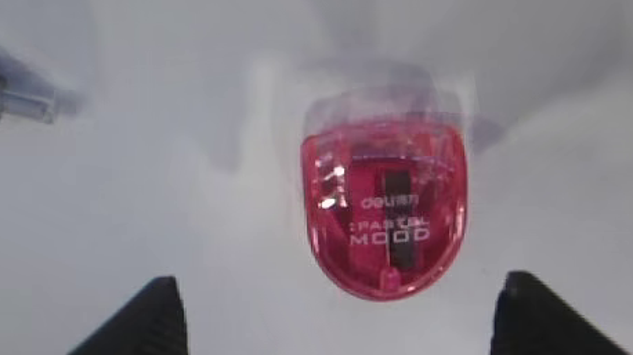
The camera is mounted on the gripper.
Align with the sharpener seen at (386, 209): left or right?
right
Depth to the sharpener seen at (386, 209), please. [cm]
15
